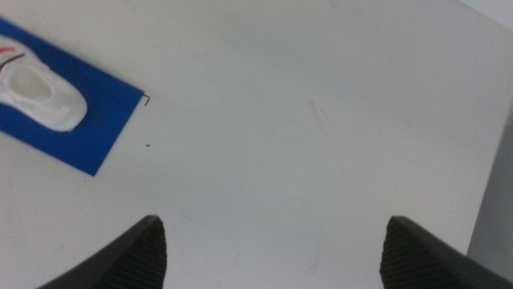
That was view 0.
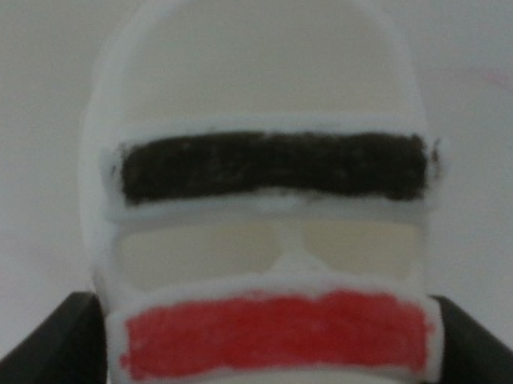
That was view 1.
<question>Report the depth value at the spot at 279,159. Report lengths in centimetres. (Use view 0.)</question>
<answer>About 39.0 centimeters from the camera.</answer>
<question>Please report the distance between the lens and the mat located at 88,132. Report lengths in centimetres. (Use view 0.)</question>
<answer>36.9 centimeters or so.</answer>
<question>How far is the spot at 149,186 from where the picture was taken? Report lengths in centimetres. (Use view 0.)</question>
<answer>Looks like 36.7 centimeters.</answer>
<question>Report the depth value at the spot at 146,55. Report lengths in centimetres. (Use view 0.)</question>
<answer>Estimated at 39.7 centimeters.</answer>
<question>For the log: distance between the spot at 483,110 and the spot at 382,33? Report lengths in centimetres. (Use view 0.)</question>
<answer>About 15.1 centimeters, straight-line.</answer>
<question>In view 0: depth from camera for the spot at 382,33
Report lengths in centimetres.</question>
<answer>44.1 centimeters from the camera.</answer>
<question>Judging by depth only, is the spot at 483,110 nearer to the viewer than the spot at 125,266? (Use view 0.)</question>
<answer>no</answer>
